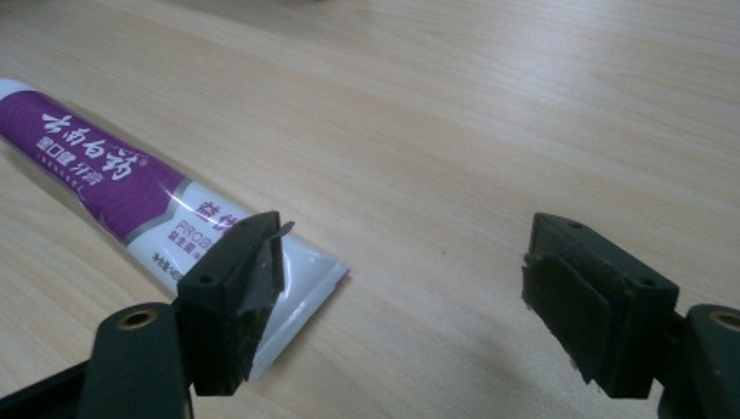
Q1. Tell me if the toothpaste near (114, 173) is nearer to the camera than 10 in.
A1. Yep

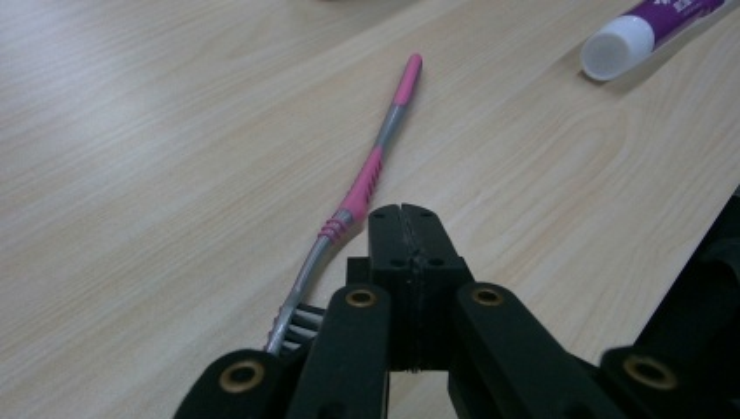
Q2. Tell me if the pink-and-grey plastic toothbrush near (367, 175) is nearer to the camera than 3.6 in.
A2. Nope

